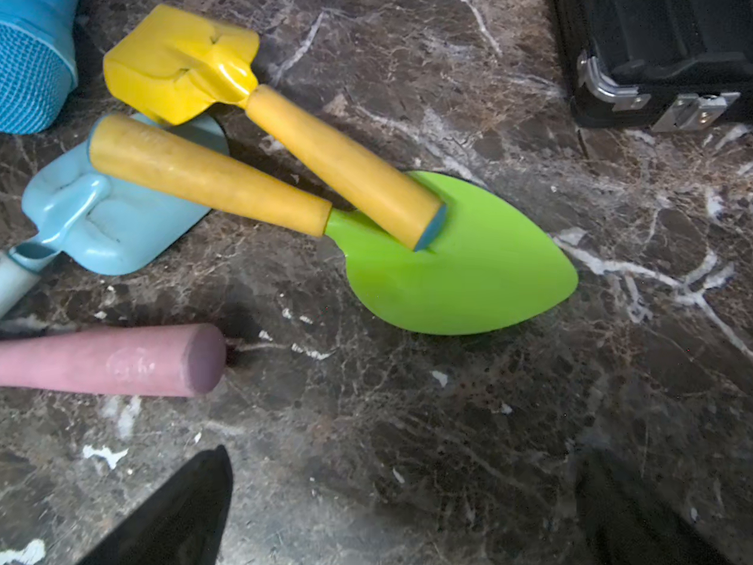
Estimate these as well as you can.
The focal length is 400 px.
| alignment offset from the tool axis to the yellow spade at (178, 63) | 10.8 centimeters to the left and 7.1 centimeters up |
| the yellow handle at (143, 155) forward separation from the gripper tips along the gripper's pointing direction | 10.3 centimeters |
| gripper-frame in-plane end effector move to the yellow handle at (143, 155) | 10.9 centimeters to the left and 4.1 centimeters up |
